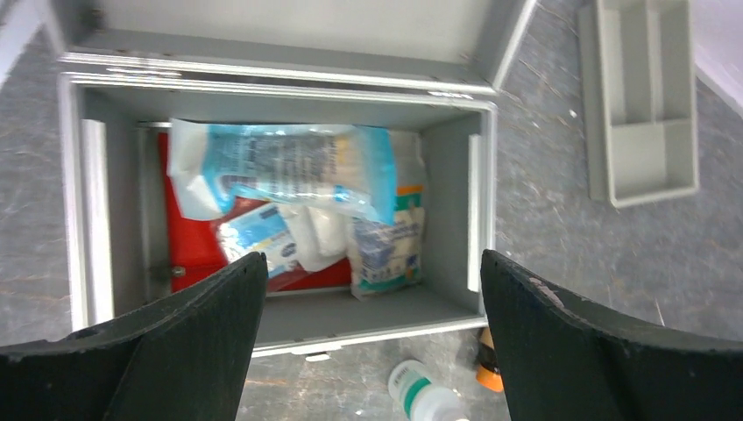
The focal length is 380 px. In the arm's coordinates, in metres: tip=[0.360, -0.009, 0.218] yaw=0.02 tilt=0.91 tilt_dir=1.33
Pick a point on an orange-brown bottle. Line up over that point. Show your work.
Orange-brown bottle: pixel (488, 372)
Going straight down, the gripper lands at: (308, 232)
Error right in the picture ≈ 0.180 m
Error up in the picture ≈ -0.148 m
Picture right, in the arm's axes = (cos(yaw), sin(yaw)) = (cos(0.02), sin(0.02)) = (1.000, 0.020)
Picture up, in the arm's axes = (-sin(yaw), cos(yaw)) = (-0.020, 1.000)
Move = error right × picture right + error up × picture up = 0.180 × (1.000, 0.020) + (-0.148) × (-0.020, 1.000) = (0.183, -0.144) m
Goal = tip + move = (0.360, -0.009) + (0.183, -0.144) = (0.543, -0.153) m
Distance to move = √(0.183² + (-0.144)²) = 0.233 m
Already lined up (within 0.02 m)? 0.233 ≥ 0.02, so no
